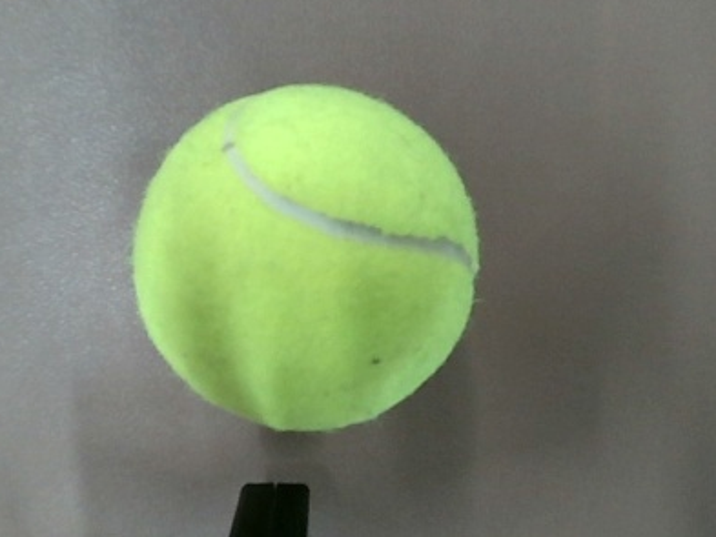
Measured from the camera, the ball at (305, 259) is 12 centimetres away.
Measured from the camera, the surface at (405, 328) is 13 centimetres away.
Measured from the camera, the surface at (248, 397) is 13 centimetres away.
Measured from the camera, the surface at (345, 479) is 17 centimetres away.
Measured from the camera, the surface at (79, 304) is 15 centimetres away.
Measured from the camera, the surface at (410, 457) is 17 centimetres away.
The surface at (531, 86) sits 16 centimetres from the camera.
